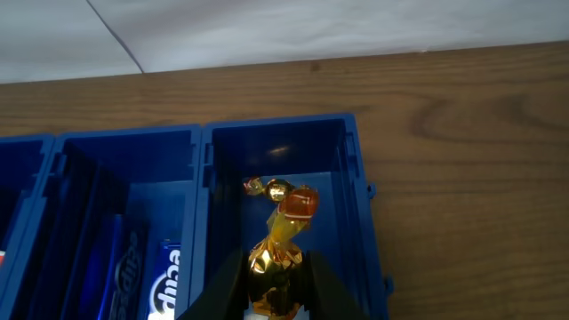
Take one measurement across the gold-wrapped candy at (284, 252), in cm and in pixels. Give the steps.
Real size ≈ 1.4 cm
Edges: (254, 247), (301, 255)
Apparent size = √((301 − 254)² + (255 − 247)²) = 48 px
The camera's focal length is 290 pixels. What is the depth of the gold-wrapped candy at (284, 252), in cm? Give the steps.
Depth = focal length × real size / apparent size = 290 × 1.4 / 48 = 8.5 cm
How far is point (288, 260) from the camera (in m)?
0.086
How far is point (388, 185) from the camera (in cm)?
25.4
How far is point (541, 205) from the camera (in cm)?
24.0
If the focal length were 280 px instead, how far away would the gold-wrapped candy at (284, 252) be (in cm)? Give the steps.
Depth = focal length × real size / apparent size = 280 × 1.4 / 48 = 8.2 cm
